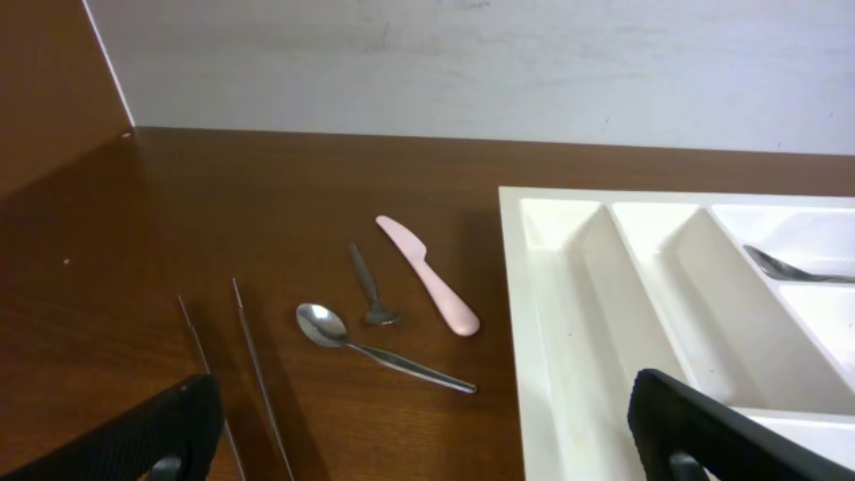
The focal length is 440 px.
How much does the wrist need to advance for the fingertips to be even with the spoon at pixel (322, 326)? No need to be exact.
19 cm.
Relative to the hand, does the thin metal utensil at pixel (201, 353) fall on the left or right?
Left.
Figure out whether the spoon at pixel (322, 326) lies left or right of the hand.
Left.
How far is the thin metal utensil at pixel (201, 353) in front of your fingers, counting only the direction they point? No need to be exact.
17 cm.
